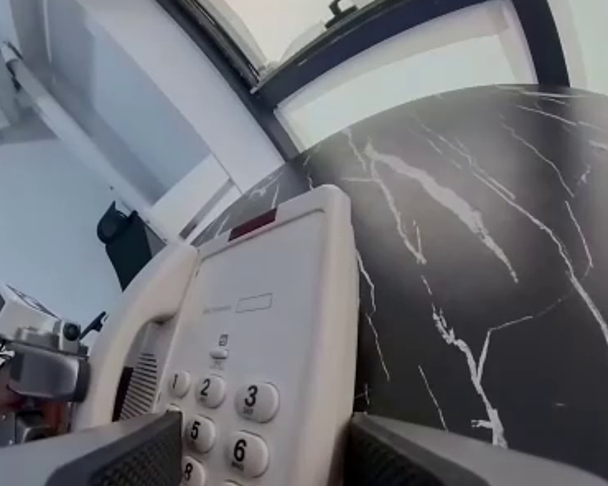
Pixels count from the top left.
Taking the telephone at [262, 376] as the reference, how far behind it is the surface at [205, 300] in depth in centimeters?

2.4

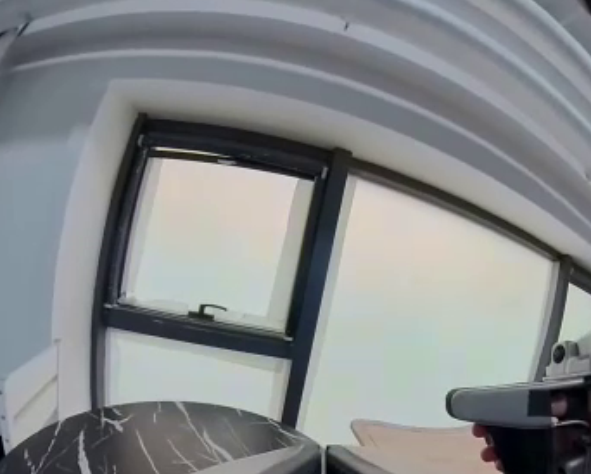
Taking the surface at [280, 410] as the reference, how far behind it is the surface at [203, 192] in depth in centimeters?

23.7

